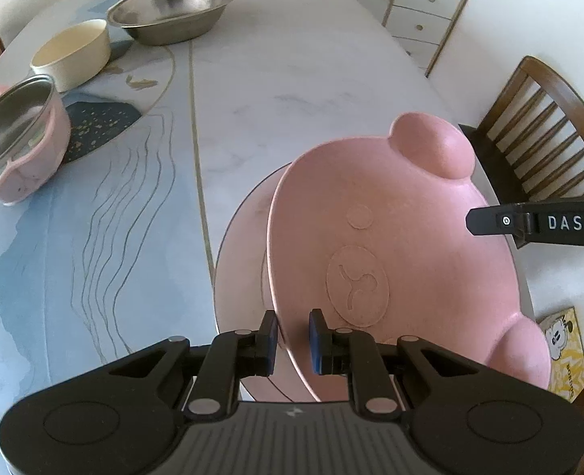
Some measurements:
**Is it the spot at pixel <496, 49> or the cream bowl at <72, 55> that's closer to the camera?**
cream bowl at <72, 55>

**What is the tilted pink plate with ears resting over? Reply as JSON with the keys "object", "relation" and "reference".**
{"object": "tilted pink plate with ears", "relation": "on", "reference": "another pink plate"}

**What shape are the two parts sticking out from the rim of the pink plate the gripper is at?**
Rounded, like animal ears

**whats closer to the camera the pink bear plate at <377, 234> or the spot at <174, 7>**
pink bear plate

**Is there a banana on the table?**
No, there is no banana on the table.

